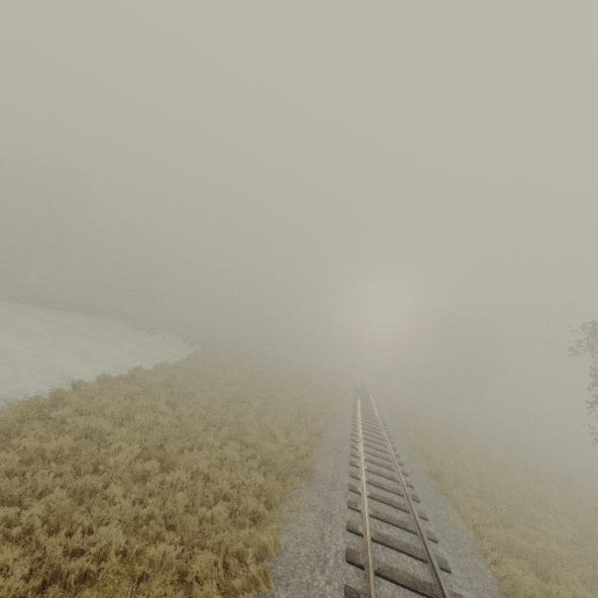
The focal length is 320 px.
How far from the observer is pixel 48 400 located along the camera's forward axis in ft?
39.8

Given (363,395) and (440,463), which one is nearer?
(440,463)

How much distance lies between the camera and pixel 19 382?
1345 cm

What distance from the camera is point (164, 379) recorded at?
17550mm

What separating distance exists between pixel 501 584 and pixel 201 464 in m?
8.32

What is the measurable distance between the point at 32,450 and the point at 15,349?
14761 mm

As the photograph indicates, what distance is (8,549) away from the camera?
16.5 feet

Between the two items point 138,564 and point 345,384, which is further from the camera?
point 345,384

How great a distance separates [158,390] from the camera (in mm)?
16122

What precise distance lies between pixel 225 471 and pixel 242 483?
799 mm

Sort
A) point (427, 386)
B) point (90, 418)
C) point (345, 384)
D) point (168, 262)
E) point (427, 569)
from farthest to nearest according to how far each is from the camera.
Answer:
1. point (168, 262)
2. point (427, 386)
3. point (345, 384)
4. point (90, 418)
5. point (427, 569)

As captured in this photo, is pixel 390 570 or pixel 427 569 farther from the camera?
pixel 427 569

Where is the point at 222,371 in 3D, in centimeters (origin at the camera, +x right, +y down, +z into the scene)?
(-629, 607, 2672)

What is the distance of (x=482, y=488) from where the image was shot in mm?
15743

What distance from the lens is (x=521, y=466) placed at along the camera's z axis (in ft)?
77.2

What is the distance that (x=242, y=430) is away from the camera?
44.3 ft

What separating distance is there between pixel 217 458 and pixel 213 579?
528cm

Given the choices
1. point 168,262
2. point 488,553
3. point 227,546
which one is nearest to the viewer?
point 227,546

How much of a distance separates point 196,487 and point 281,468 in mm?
3028
